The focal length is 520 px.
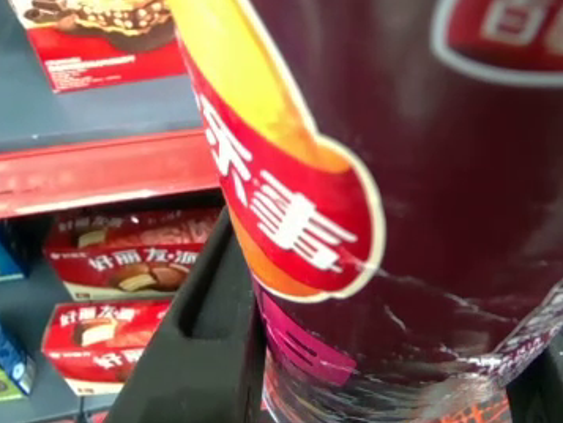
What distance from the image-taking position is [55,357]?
58.7 centimetres

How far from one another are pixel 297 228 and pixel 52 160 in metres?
0.323

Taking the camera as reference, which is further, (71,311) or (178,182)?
(71,311)

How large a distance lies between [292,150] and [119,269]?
0.677m

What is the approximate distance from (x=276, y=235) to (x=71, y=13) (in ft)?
1.086

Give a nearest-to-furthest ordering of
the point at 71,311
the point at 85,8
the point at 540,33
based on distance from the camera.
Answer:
the point at 540,33, the point at 85,8, the point at 71,311

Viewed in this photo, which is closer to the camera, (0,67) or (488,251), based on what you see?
(488,251)

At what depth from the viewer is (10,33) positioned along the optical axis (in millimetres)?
435

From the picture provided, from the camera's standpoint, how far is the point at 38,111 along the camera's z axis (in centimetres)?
36.9

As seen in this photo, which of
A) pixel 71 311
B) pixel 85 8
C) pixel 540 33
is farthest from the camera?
pixel 71 311

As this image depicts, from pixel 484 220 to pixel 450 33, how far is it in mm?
21

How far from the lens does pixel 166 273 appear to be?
0.704 m

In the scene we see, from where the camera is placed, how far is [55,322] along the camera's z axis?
23.59 inches

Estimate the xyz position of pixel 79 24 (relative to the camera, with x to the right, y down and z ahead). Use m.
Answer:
(-0.129, -0.121, 0.348)

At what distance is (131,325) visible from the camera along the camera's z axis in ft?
1.919

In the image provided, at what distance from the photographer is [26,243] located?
0.772 m

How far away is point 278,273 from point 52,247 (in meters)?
0.659

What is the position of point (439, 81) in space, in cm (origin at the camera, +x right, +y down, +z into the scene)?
(1.3, -1.1, 4.1)

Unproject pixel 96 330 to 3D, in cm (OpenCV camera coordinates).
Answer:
(-19.6, 12.9, 58.8)

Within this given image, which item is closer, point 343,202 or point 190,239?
point 343,202

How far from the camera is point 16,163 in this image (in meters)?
0.345

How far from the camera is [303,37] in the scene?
4.3 centimetres
